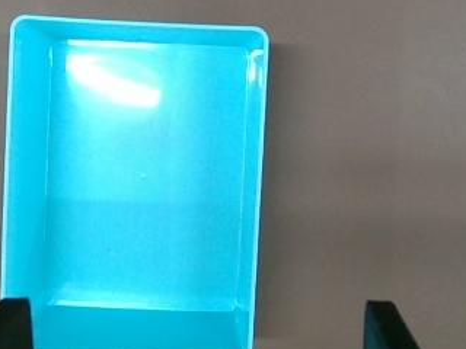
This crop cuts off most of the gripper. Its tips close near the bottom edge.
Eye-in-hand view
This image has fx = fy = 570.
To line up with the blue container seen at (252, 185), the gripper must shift right.
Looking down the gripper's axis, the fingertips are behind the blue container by 412 mm.
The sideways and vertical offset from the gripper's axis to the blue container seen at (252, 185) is 29 mm to the right and 41 mm down.
